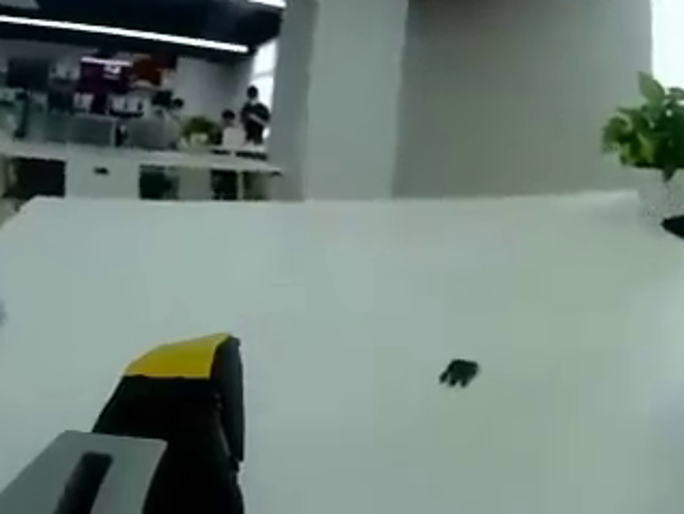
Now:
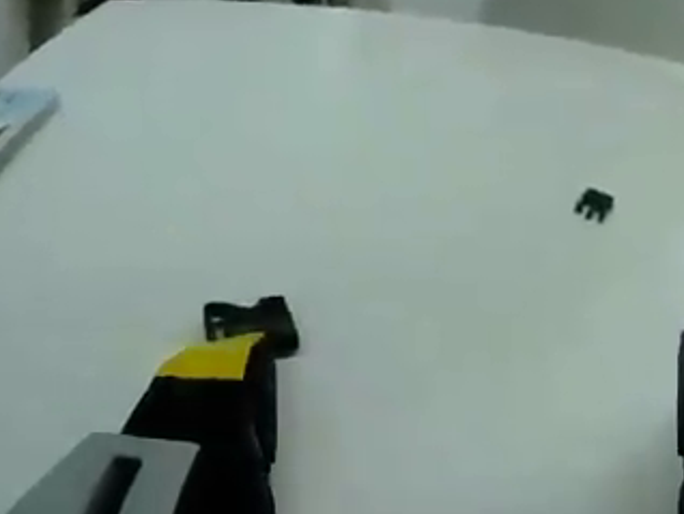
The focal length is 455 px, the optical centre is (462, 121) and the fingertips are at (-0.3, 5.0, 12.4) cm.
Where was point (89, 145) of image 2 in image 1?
[39, 343]
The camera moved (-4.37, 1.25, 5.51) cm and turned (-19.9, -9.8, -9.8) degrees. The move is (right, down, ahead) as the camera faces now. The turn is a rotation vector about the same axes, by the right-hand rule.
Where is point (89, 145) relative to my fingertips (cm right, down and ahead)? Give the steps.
Match in image 1: (39, 343)
Lens distortion: too large to triangulate
Depth ≈ 17.6 cm
Right of the camera ≈ -19.3 cm
Down from the camera ≈ 1.2 cm
From the fingertips = (right, down, depth) − fingertips = (-19.3, 1.2, 17.6) − (-0.3, 5.0, 12.4) = (-19.0, -3.8, 5.2) cm
Between the fingers? no
